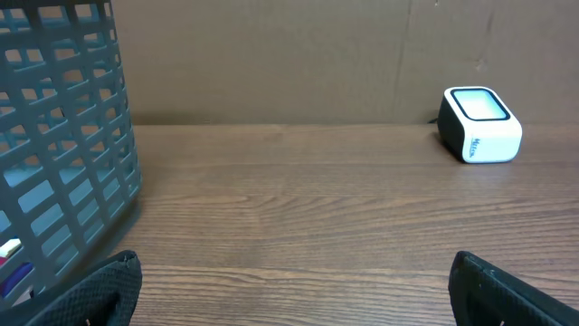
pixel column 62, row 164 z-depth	23.5 centimeters
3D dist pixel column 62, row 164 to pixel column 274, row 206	23.0 centimeters
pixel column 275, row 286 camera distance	28.2 centimeters
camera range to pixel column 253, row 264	30.6 centimeters
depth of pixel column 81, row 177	25.9 centimeters
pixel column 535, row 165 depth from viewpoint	45.3 centimeters
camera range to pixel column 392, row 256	31.0 centimeters
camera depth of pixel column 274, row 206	38.8 centimeters
